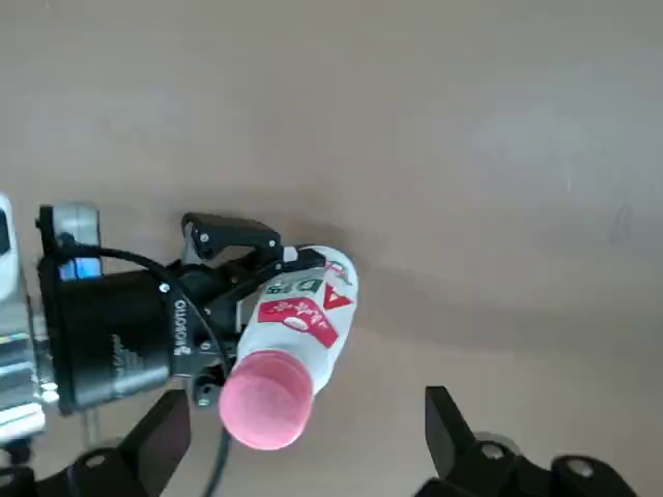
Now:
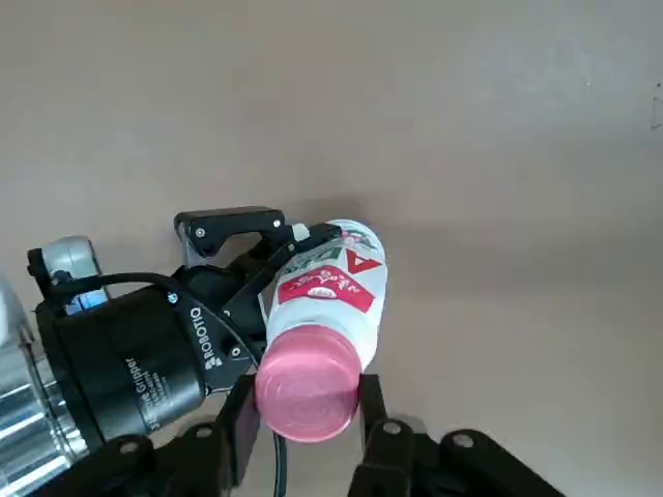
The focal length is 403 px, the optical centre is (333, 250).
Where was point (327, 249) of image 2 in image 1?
[310, 278]
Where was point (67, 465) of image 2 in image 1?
[39, 414]
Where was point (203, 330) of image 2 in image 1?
[182, 321]
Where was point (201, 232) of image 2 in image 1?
[205, 237]
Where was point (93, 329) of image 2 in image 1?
[89, 299]
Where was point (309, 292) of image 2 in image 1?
[285, 320]
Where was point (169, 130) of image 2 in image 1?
[194, 124]
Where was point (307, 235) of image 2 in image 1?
[294, 258]
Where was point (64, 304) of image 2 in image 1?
[61, 263]
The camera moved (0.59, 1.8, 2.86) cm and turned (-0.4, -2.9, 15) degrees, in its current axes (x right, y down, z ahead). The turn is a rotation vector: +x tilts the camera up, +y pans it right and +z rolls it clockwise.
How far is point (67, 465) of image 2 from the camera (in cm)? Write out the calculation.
In image 1: (39, 414)
Lens distortion: small
Without the rotation = (39, 414) rotated by (0.4, 2.9, -15) degrees = (119, 471)
Parallax in x = 119 - 67 = 52 px
Pixels from centre = 119 - 333 = -214 px
Depth = (focal length * move right - pixels from centre * move ahead) / parallax = (403 * 0.59 - (-214) * 2.86) / 52 = (237.77 - (-612.04)) / 52 = 849.81 / 52 = 16.3 cm
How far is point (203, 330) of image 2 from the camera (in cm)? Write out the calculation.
In image 1: (182, 321)
Lens distortion: small
Without the rotation = (182, 321) rotated by (0.4, 2.9, -15) degrees = (227, 350)
Parallax in x = 227 - 203 = 24 px
Pixels from centre = 227 - 333 = -106 px
Depth = (focal length * move right - pixels from centre * move ahead) / parallax = (403 * 0.59 - (-106) * 2.86) / 24 = (237.77 - (-303.16)) / 24 = 540.93 / 24 = 22.5 cm
